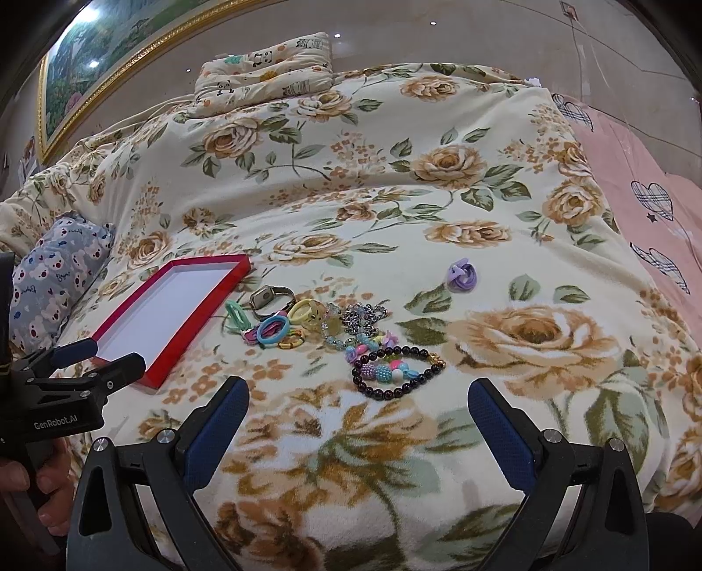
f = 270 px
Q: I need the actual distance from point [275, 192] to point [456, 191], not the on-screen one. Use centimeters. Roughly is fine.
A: 45 centimeters
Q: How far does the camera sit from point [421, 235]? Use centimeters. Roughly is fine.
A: 44 centimeters
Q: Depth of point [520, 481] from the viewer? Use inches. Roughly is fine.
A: 2 inches
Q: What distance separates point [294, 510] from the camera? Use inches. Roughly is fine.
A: 5 inches
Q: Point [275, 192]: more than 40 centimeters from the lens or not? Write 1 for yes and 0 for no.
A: 1
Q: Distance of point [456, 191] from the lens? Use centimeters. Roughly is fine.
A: 57 centimeters
